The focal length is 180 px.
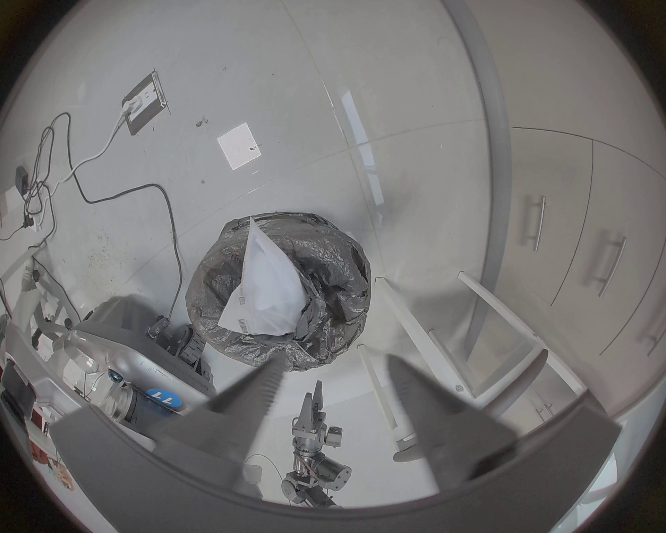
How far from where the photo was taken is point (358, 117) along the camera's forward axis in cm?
31.5

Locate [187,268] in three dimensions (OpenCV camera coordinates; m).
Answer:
(-0.395, 0.004, 0.402)

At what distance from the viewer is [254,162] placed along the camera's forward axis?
0.326 meters

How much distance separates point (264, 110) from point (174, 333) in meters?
0.719

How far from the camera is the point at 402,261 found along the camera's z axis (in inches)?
20.90

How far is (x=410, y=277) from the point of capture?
569mm

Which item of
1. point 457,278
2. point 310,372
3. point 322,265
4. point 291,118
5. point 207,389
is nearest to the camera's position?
point 322,265

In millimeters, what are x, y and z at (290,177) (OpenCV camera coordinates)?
(-93, -193, 358)

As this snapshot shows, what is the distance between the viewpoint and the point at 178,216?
1.098ft

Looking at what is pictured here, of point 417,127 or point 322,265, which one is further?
point 417,127

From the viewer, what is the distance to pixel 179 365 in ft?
1.145

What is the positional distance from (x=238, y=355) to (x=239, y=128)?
42.3 cm

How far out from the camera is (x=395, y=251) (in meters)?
0.507

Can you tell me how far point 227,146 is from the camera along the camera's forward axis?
29.4 cm

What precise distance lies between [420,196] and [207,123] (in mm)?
534

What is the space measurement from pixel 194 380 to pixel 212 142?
1.962ft

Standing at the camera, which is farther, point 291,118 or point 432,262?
point 432,262

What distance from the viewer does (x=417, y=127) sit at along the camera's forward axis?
339mm

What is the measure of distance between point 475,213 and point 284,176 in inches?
23.66

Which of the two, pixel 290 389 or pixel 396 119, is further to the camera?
pixel 290 389

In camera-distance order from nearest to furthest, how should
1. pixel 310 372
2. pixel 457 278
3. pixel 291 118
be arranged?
pixel 291 118
pixel 457 278
pixel 310 372

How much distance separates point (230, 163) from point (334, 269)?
1.087ft

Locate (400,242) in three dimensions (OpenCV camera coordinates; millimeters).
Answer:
(194, -71, 494)
